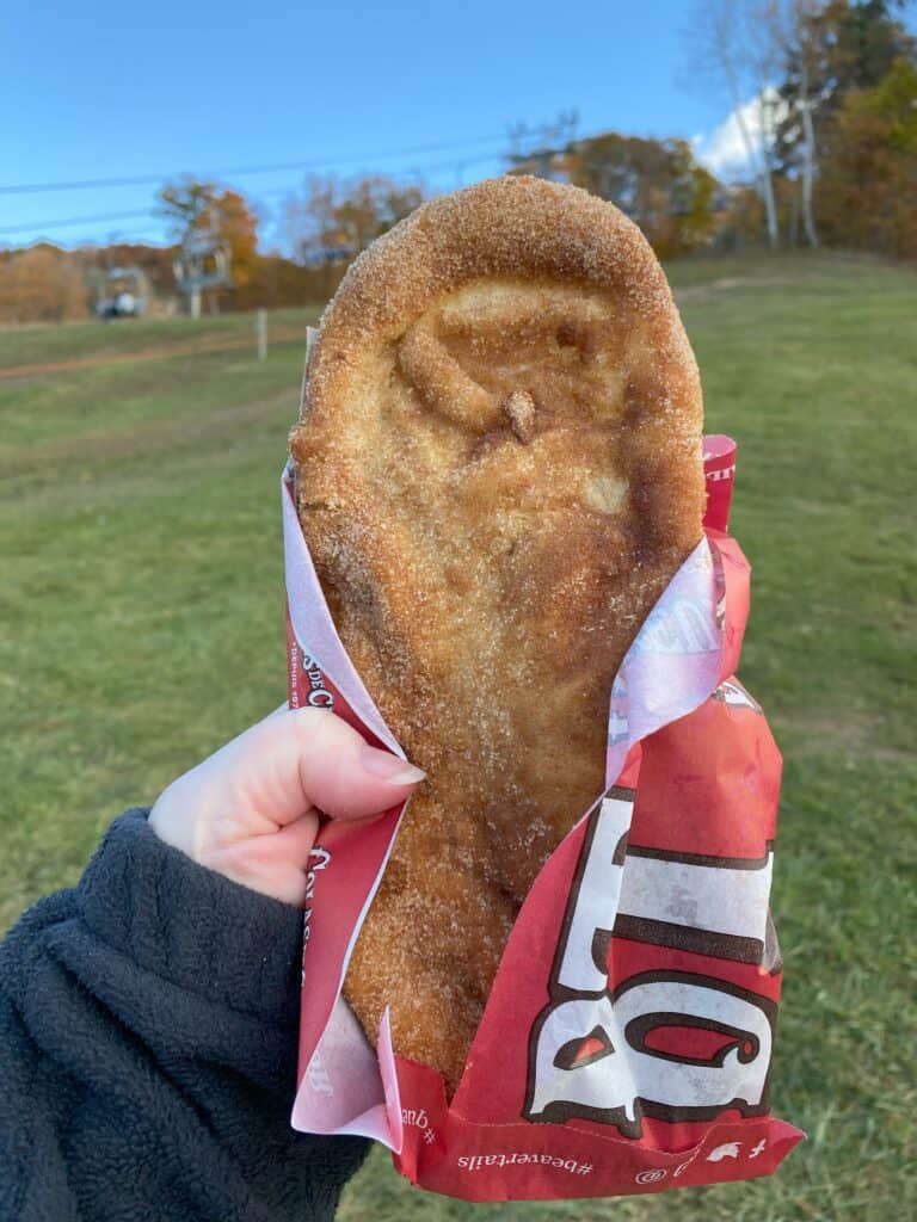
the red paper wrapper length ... 0.195 m
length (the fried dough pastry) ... 0.241 m
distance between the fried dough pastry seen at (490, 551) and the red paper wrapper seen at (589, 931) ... 0.102 m
